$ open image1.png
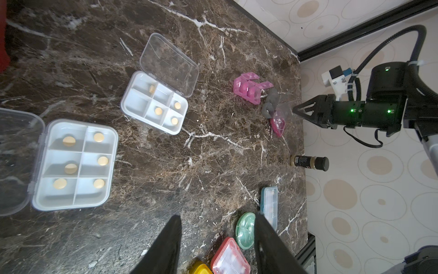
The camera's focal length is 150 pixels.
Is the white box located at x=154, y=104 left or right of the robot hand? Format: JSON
{"answer": "left"}
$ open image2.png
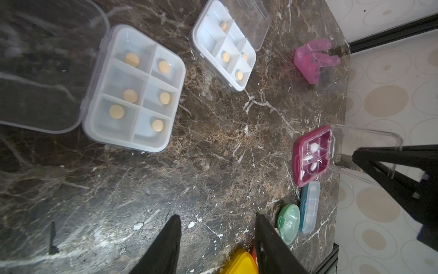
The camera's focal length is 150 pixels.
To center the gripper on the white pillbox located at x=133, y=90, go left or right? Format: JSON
{"answer": "left"}
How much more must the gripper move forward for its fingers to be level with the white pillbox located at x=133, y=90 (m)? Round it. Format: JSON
{"answer_m": 0.08}
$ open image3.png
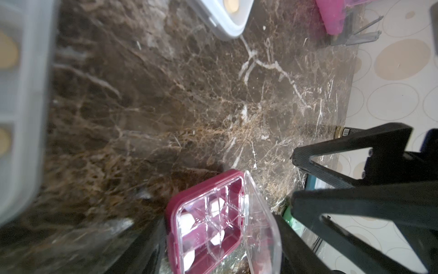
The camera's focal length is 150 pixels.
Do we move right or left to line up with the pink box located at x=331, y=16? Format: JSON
{"answer": "right"}
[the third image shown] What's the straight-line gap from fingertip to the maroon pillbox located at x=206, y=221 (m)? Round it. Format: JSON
{"answer_m": 0.02}
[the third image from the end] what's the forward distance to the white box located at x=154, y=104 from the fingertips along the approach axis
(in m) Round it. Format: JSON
{"answer_m": 0.18}
